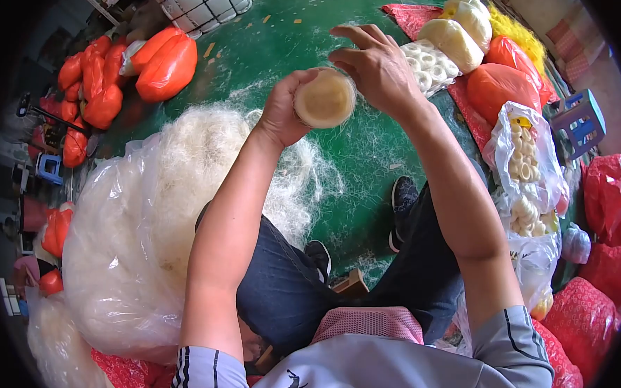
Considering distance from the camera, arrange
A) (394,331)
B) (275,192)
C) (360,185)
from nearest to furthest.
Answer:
(394,331) < (275,192) < (360,185)

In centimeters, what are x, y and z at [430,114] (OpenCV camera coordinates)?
(14.8, -10.0, 22.4)

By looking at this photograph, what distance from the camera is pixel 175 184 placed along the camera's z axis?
0.643 metres

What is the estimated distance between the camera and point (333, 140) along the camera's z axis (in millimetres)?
877

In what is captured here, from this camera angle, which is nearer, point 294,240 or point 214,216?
point 214,216

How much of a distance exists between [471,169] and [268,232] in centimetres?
34.4

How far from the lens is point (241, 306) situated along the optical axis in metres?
0.351

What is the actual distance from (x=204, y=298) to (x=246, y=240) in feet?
0.332

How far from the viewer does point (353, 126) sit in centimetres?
87.3

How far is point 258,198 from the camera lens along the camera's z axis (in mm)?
305

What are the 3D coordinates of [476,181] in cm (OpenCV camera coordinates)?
(21.7, -1.8, 22.1)

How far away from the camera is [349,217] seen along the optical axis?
0.818 metres

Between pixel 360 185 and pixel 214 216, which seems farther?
pixel 360 185

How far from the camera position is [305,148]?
764 mm

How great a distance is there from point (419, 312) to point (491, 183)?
0.843 metres

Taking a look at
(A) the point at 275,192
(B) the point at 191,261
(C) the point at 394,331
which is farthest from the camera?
(A) the point at 275,192

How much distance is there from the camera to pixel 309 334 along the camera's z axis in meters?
0.358

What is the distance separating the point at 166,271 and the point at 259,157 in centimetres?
48.1

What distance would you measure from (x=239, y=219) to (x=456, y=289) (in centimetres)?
39.6

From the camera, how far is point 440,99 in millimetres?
837

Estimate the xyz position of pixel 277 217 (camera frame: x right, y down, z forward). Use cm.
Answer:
(-10.8, 7.7, 70.0)

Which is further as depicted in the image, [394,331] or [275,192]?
[275,192]

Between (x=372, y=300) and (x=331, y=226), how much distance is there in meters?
0.434
